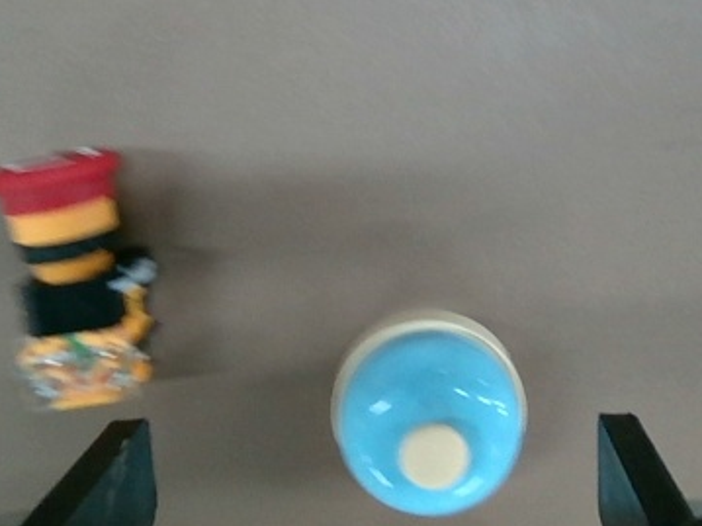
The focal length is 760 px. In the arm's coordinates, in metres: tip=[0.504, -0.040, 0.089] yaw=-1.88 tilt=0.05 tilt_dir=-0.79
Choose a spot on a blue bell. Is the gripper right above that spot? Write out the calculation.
Blue bell: at (427, 413)
Going straight down, the gripper lands at: (383, 311)
Gap right in the image ~ 0.013 m
Gap up in the image ~ -0.022 m
Image right, in the arm's axes = (cos(yaw), sin(yaw)) = (cos(-1.88), sin(-1.88)) = (-0.304, -0.953)
Image up, in the arm's axes = (-sin(yaw), cos(yaw)) = (0.953, -0.304)
Move = gap right * image right + gap up * image up = 0.013 * (-0.304, -0.953) + (-0.022) * (0.953, -0.304) = (-0.025, -0.006) m
New position = tip + move = (0.504, -0.040) + (-0.025, -0.006) = (0.479, -0.046) m
Distance to move = sqrt((-0.025)**2 + (-0.006)**2) = 0.026 m
Lined up (within 0.02 m)? 0.026 >= 0.02, so no
